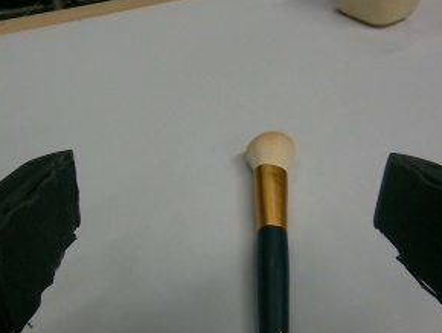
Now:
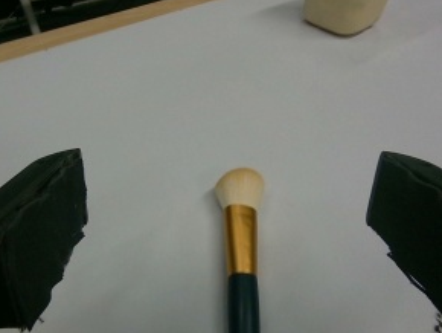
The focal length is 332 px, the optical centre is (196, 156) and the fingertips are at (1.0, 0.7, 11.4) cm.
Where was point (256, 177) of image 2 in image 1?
[288, 141]
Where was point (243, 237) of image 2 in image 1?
[274, 193]
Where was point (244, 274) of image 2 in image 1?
[275, 226]
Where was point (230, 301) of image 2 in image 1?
[260, 253]
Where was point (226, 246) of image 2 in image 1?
[256, 203]
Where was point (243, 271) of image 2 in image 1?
[273, 224]
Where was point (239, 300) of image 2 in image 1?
[270, 250]
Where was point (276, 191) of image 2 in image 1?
[305, 162]
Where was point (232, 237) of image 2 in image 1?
[262, 194]
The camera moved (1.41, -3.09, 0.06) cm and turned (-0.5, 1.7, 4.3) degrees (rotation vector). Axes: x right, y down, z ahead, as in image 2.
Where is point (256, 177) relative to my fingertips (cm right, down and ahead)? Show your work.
Same point in image 1: (288, 141)
Lens distortion: small
Without the rotation = (288, 141) rotated by (0.5, -1.7, -4.3) degrees = (276, 132)
Shift in y = 132 - 177 = -45 px
Pixels from centre = 132 - 156 = -24 px
Depth = (focal length × move down - pixels from centre × move ahead) / shift = (332 × (-3.09) - (-24) × 0.06) / (-45) = (-1025.88 - (-1.44)) / (-45) = -1024.44 / (-45) = 22.8 cm
Right of the camera = (x - centre x) × depth / focal length = (256 - 196) × 22.8 / 332 = 4.1 cm
Down from the camera = (y - centre y) × depth / focal length = (177 - 156) × 22.8 / 332 = 1.4 cm
Offset = (right, down, depth) - fingertips = (4.1, 1.4, 22.8) - (1.0, 0.7, 11.4) = (3.1, 0.7, 11.4) cm
Would the fingertips close on that exact spot? no
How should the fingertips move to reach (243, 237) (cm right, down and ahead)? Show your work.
Same point in image 1: (274, 193)
Lens distortion: small
Without the rotation = (274, 193) rotated by (0.5, -1.7, -4.3) degrees = (266, 184)
Shift in y = 184 - 237 = -53 px
Pixels from centre = 184 - 156 = 28 px
Depth = (focal length × move down - pixels from centre × move ahead) / shift = (332 × (-3.09) - 28 × 0.06) / (-53) = (-1025.88 - 1.68) / (-53) = -1027.56 / (-53) = 19.4 cm
Right of the camera = (x - centre x) × depth / focal length = (243 - 196) × 19.4 / 332 = 2.7 cm
Down from the camera = (y - centre y) × depth / focal length = (237 - 156) × 19.4 / 332 = 4.7 cm
Offset = (right, down, depth) - fingertips = (2.7, 4.7, 19.4) - (1.0, 0.7, 11.4) = (1.7, 4.0, 8.0) cm
Would the fingertips close on that exact spot? no
